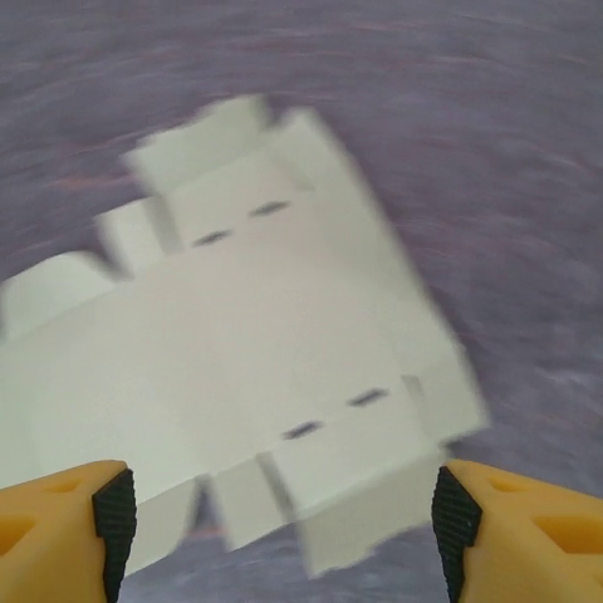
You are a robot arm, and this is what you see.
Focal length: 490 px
**Give the horizontal offset in the image from the fingertips to the paper box at 240,364. Use mm.**
left 27

**How far forward is the paper box at 240,364, measured from the fingertips along where the gripper points, in mm? Digits only.**
201

